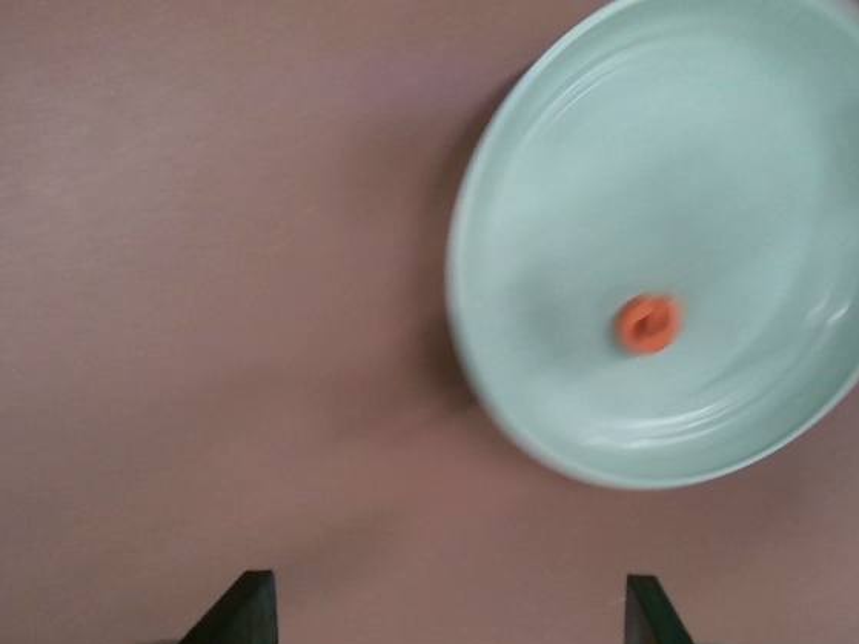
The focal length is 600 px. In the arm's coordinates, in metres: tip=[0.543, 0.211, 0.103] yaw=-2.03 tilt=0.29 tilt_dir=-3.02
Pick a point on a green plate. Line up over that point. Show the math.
Green plate: at (523, 231)
Going straight down, the gripper lands at: (429, 422)
Error right in the picture: about 0.041 m
Error up in the picture: about 0.083 m
Picture right, in the arm's axes = (cos(yaw), sin(yaw)) = (cos(-2.03), sin(-2.03)) = (-0.443, -0.896)
Picture up, in the arm's axes = (-sin(yaw), cos(yaw)) = (0.896, -0.443)
Move = error right * picture right + error up * picture up = 0.041 * (-0.443, -0.896) + 0.083 * (0.896, -0.443) = (0.056, -0.074) m
Goal = tip + move = (0.543, 0.211) + (0.056, -0.074) = (0.599, 0.137) m
Distance to move = sqrt(0.056^2 + (-0.074)^2) = 0.093 m
Already lined up (within 0.02 m)? 0.093 >= 0.02, so no
